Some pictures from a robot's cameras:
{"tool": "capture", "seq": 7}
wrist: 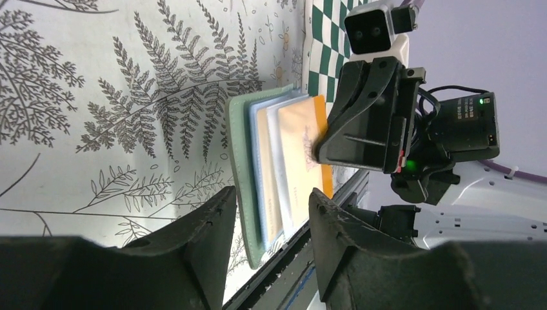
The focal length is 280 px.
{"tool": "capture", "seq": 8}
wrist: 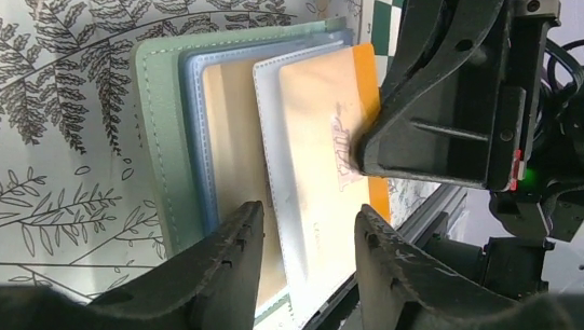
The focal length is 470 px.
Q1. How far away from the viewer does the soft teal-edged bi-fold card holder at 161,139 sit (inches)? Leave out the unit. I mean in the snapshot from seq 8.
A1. 5.1

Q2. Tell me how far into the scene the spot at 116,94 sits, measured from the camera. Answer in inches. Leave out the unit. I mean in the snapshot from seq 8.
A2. 5.7

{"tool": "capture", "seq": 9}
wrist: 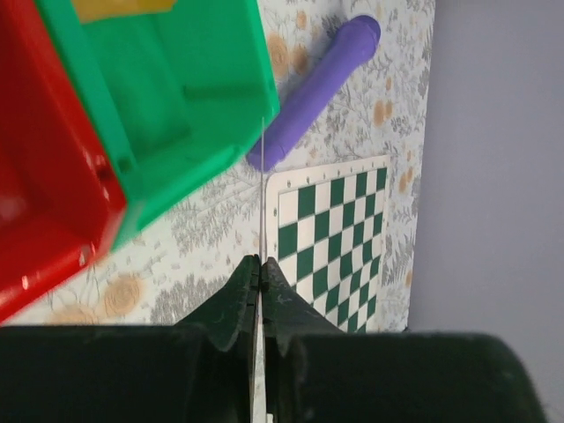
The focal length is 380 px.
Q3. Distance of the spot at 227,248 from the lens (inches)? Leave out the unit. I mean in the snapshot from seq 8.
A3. 4.0

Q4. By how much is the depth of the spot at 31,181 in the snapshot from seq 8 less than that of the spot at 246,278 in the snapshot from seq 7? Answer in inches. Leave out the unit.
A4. 5.3

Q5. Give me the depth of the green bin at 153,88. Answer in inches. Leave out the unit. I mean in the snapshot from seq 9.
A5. 9.8

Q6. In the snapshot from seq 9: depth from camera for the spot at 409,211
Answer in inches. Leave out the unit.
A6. 30.2

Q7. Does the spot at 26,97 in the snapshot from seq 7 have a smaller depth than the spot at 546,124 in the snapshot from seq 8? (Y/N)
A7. Y

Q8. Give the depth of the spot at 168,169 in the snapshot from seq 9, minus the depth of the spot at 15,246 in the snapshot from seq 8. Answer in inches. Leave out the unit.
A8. 4.3

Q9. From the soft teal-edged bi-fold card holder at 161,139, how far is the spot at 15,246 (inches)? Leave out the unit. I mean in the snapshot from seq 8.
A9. 1.9

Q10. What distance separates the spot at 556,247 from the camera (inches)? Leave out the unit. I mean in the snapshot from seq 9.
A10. 28.0

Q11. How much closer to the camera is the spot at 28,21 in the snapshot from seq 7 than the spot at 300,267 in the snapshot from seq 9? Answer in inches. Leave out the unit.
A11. 13.6

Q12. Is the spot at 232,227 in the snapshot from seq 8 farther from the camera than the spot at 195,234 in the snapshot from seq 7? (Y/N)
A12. Y

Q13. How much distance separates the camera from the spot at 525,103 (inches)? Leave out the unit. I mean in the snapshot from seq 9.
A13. 27.3

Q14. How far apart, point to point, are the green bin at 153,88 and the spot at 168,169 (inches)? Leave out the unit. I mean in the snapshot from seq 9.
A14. 2.3

